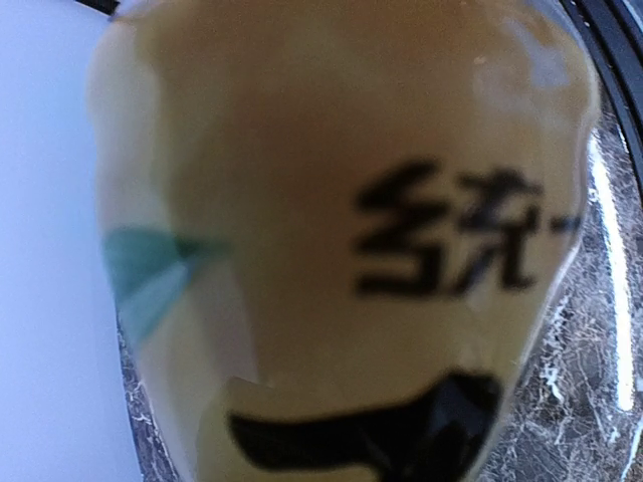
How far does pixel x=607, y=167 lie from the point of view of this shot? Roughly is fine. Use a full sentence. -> Along the camera's viewing axis, pixel x=607, y=167 is 18 centimetres out.
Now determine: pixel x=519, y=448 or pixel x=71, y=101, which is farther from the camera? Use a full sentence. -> Checking pixel x=519, y=448 against pixel x=71, y=101, the farther from the camera turns out to be pixel x=71, y=101.
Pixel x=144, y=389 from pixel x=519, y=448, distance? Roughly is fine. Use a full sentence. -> In the real scene, pixel x=144, y=389 and pixel x=519, y=448 are separated by 51 centimetres, point to point.
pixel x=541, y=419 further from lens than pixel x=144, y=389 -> no
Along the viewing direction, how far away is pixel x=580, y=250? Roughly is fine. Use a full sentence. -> The distance from the camera to pixel x=580, y=250 comes out to 19 centimetres.
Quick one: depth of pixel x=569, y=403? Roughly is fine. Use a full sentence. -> Pixel x=569, y=403 has a depth from the camera of 18 centimetres.
